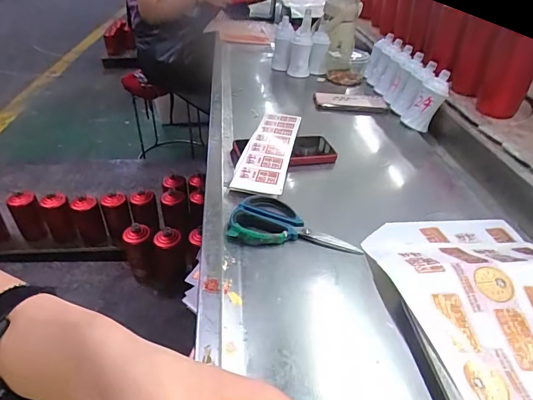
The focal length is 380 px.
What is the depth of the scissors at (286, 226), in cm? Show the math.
Opposite edges: (228, 236), (358, 248)
Real size across the view ≈ 16.4 cm
Size in pixels = √((358 − 228)² + (248 − 236)²) = 131 px
Distance from the camera = focal length × real size ÷ size in pixels = 380 × 16.4 ÷ 131 = 47.6 cm
